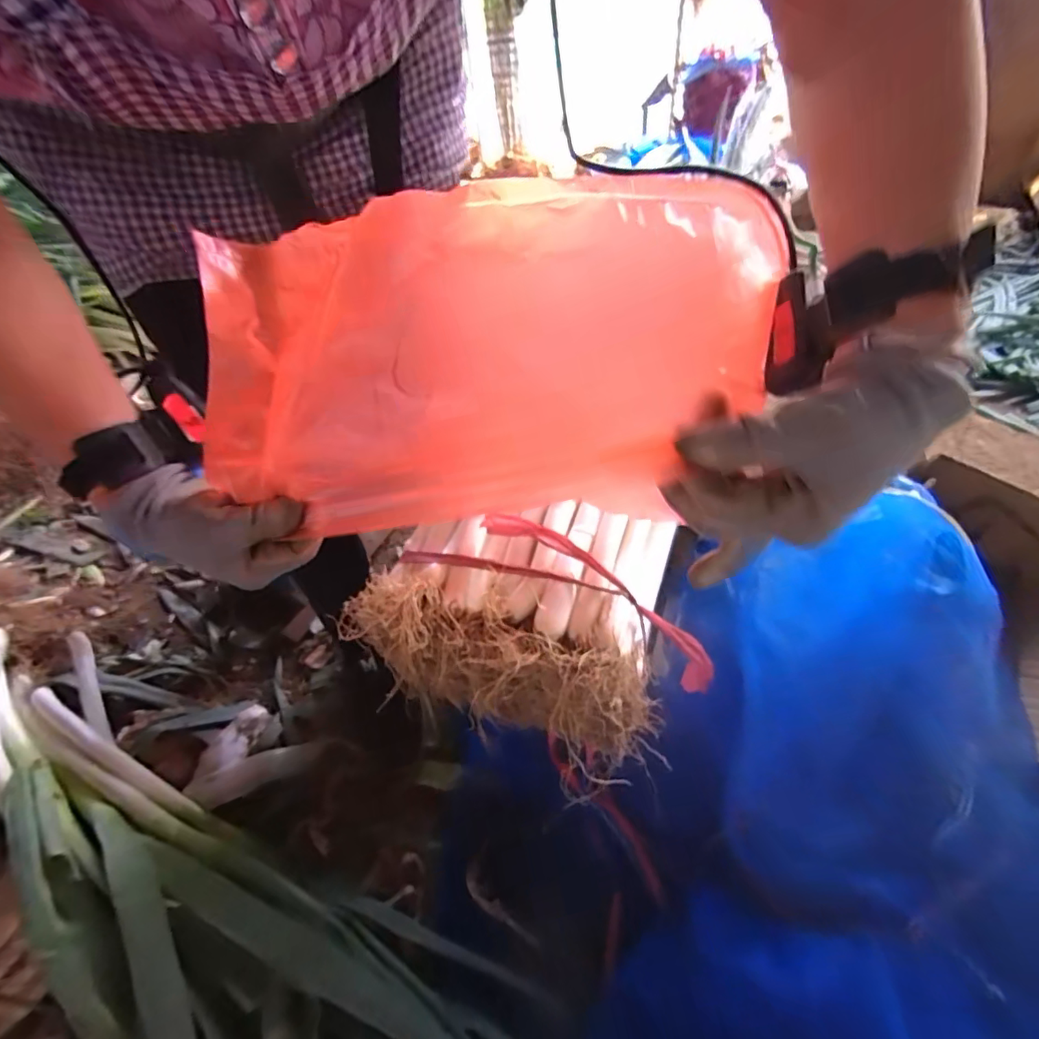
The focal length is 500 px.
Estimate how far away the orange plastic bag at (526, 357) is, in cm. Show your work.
Opposite edges: (209, 371), (772, 335)
Real span: about 34.0 cm
Span in the image = sqrt((772 - 209)^2 + (371 - 335)^2) = 564 px
Distance from the camera = focal length * real span / span in the image = 500 * 34.0 / 564 = 30.1 cm
